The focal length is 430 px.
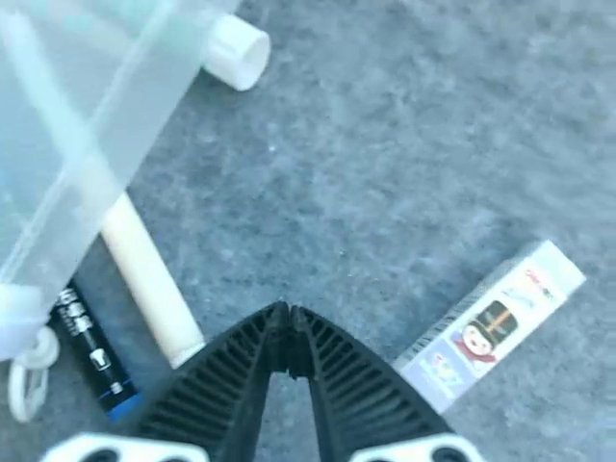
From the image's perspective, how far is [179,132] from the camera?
0.470 feet

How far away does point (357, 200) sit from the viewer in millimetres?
141

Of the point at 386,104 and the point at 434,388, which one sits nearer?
the point at 434,388

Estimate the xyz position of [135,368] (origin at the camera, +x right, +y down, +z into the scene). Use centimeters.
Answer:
(-5.6, 4.1, 13.2)

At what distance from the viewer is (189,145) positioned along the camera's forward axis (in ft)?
0.467

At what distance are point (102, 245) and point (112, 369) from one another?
38mm

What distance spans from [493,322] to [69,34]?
0.526 feet

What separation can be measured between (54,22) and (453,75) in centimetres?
13.5

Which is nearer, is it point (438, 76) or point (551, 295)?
point (551, 295)

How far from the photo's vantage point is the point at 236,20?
0.132 meters

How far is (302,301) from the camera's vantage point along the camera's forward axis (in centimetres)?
13.6

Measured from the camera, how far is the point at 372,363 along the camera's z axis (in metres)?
0.099

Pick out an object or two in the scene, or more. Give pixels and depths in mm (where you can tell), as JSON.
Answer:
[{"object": "boxed eraser", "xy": [490, 326], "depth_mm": 121}, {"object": "cream pen", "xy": [144, 274], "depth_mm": 130}, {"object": "zip ring", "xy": [24, 385]}]

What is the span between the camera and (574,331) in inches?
5.34

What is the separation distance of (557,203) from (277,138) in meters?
0.094

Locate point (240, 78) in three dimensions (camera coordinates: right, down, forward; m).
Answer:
(-0.026, -0.049, 0.140)

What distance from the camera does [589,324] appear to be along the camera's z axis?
0.446 feet
